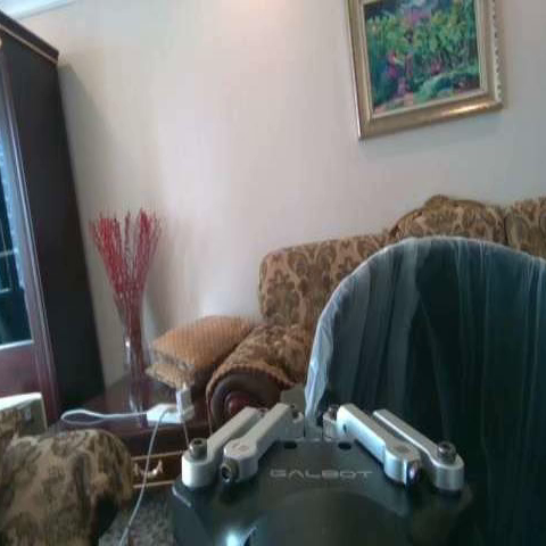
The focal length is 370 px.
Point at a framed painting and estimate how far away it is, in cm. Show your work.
Location: (425, 54)
Endpoints: (354, 69), (497, 55)
Span in pixels = sqrt((497 - 354)^2 + (69 - 55)^2) = 144 px
Actual span ≈ 78.7 cm
Distance from the camera = focal length * actual span / span in pixels = 370 * 78.7 / 144 = 202.2 cm
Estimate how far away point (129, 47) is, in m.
2.260
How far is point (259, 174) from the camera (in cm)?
221.9
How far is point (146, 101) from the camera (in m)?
2.267
